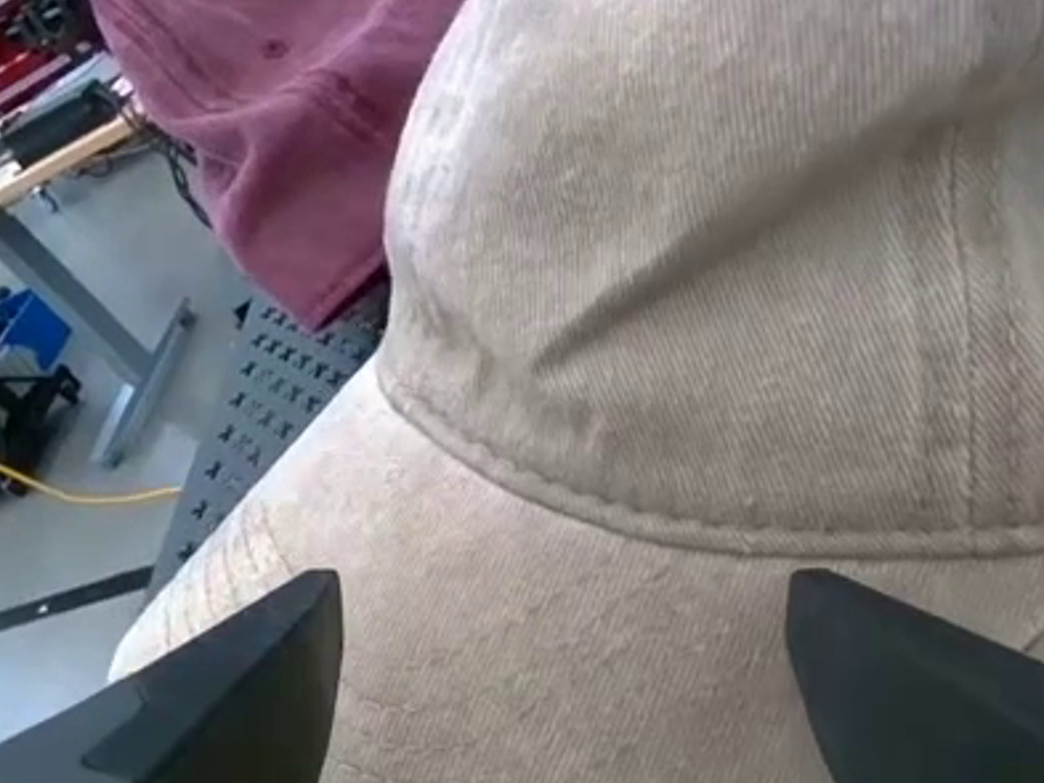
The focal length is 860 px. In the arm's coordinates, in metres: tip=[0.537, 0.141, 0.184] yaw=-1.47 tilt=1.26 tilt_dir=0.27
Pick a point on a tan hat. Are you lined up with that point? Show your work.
Tan hat: at (864, 245)
Going straight down, the gripper lands at: (651, 720)
Gap right in the picture ≈ 0.050 m
Gap up in the picture ≈ 0.034 m
Picture right, in the arm's axes = (cos(yaw), sin(yaw)) = (cos(-1.47), sin(-1.47)) = (0.101, -0.995)
Picture up, in the arm's axes = (-sin(yaw), cos(yaw)) = (0.995, 0.101)
Move = gap right × picture right + gap up × picture up = 0.050 × (0.101, -0.995) + 0.034 × (0.995, 0.101) = (0.039, -0.046) m
Goal = tip + move = (0.537, 0.141) + (0.039, -0.046) = (0.576, 0.095) m
Length of the move = √(0.039² + (-0.046)²) = 0.060 m
Lined up (within 0.02 m)? 0.060 ≥ 0.02, so no
